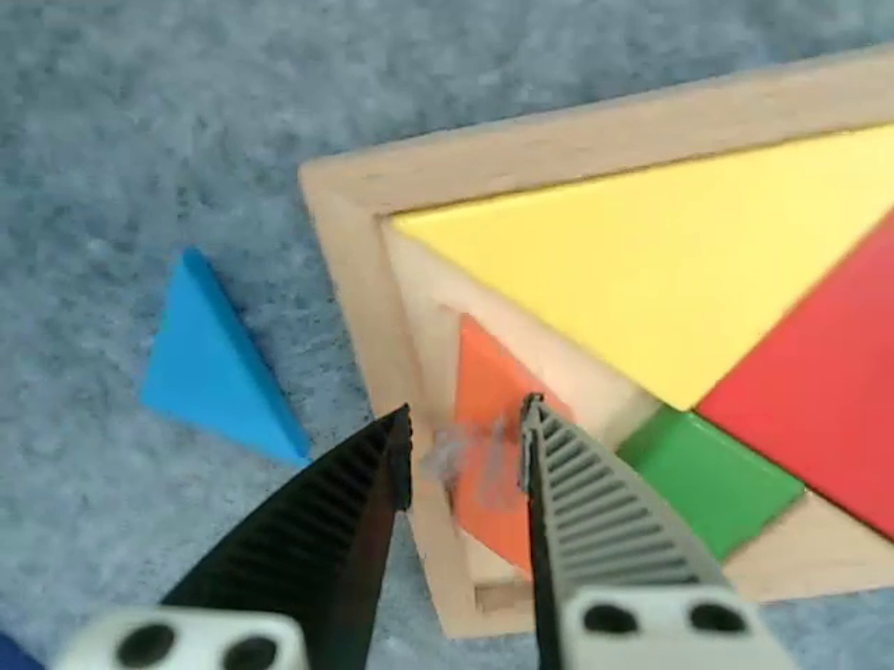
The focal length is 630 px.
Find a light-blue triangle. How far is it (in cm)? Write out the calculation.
Location: (217, 369)
Edge pixels: (154, 408), (257, 349)
Apparent size = sqrt((257 - 154)^2 + (408 - 349)^2) = 119 px
True size: about 2.3 cm
Depth = focal length * true size / apparent size = 630 * 2.3 / 119 = 12.2 cm
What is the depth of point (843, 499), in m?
0.14
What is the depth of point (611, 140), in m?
0.10
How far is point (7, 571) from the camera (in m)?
0.16
